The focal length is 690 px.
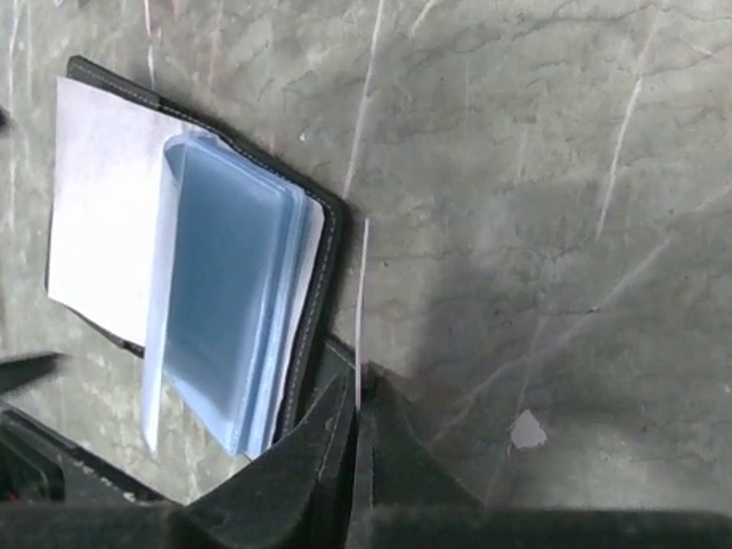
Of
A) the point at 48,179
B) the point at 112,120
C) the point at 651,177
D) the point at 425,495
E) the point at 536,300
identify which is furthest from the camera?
the point at 48,179

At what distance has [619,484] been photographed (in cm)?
14.4

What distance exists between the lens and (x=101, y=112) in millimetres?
259

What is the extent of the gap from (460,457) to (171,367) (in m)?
0.13

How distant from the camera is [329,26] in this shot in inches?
7.76

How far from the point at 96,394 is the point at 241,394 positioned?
16.6 cm

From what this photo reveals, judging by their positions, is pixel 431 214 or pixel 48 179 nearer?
pixel 431 214

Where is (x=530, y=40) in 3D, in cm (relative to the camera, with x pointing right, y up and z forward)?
(3.5, 5.0, 15.0)

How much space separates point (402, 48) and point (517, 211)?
0.05 metres

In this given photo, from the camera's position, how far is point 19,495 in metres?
0.45

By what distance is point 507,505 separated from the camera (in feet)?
0.55

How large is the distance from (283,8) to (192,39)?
5.4 centimetres

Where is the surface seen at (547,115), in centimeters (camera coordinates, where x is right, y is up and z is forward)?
(3.9, 3.4, 14.8)

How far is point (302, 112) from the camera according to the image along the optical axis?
21.0cm

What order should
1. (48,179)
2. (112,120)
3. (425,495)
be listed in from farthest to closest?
(48,179)
(112,120)
(425,495)

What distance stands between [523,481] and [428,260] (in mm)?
59

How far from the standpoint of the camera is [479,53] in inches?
6.30

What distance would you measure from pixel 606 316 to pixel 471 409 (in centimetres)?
4.5

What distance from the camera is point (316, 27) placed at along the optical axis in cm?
20.1

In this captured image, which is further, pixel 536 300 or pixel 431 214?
pixel 431 214

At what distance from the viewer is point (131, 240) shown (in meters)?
0.27

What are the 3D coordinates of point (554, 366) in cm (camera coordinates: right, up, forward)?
(4.2, -2.1, 15.3)

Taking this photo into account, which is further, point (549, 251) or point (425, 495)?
point (549, 251)
